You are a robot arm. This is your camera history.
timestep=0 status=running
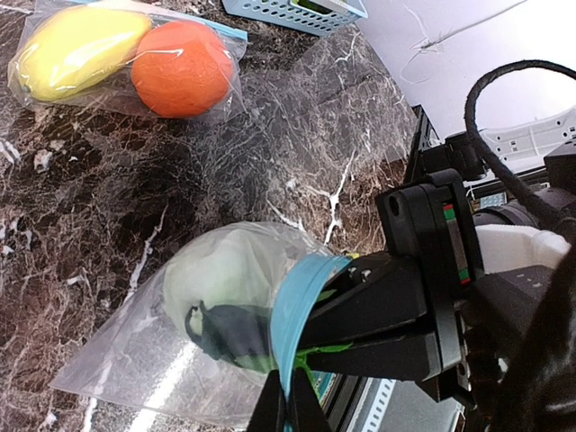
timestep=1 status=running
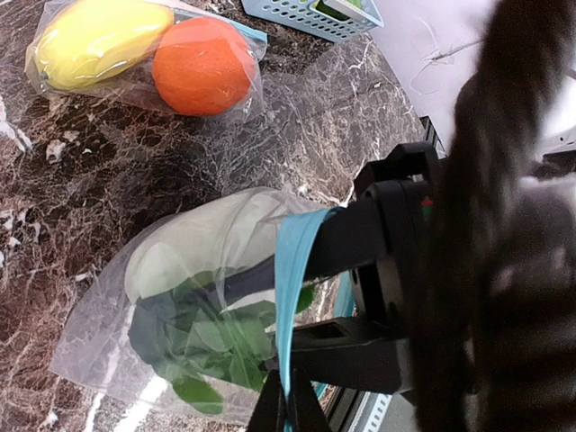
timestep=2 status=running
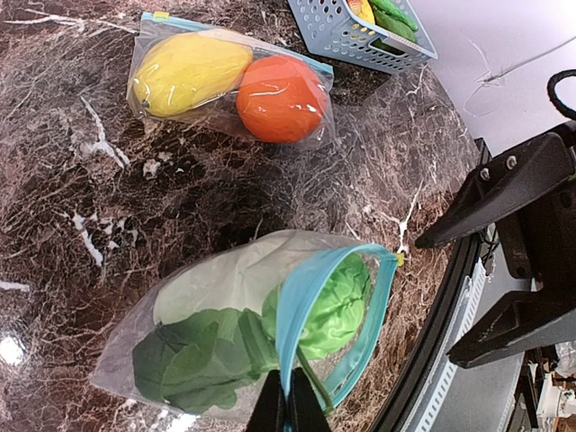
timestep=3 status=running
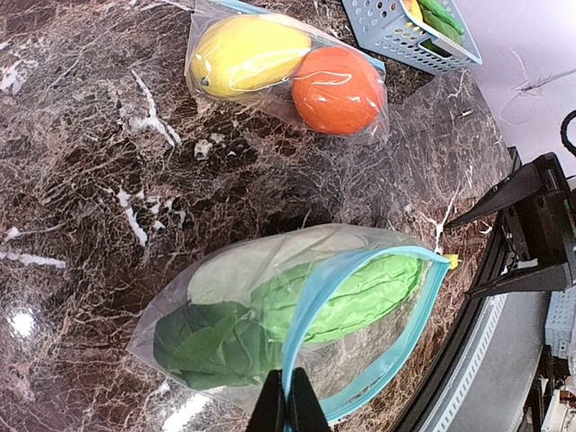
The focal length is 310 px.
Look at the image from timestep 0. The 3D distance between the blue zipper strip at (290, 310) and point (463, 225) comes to 68 millimeters.
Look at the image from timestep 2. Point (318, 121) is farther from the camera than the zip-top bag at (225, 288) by 97 millimeters.
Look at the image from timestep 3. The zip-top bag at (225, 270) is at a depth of 146 millimeters.
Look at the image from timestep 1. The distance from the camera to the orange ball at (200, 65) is 173 millimeters.
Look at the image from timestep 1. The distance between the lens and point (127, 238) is 185 millimeters.
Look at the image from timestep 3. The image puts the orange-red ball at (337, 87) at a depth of 205 millimeters.
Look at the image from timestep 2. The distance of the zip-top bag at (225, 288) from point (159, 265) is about 92 millimeters.
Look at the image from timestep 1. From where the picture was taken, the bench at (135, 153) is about 198 millimeters away.
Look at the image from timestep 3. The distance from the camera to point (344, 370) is 244 millimeters.
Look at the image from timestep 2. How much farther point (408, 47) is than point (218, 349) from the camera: 213 millimeters.
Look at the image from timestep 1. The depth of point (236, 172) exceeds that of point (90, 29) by 124 millimeters.
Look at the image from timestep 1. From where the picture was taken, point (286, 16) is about 317 millimeters away.
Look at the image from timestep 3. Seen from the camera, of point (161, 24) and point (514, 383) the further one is point (514, 383).
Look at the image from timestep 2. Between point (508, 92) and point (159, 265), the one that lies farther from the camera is point (508, 92).
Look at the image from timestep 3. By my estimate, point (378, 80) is 214 millimeters from the camera.
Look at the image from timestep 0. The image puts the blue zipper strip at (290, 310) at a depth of 92 millimeters.
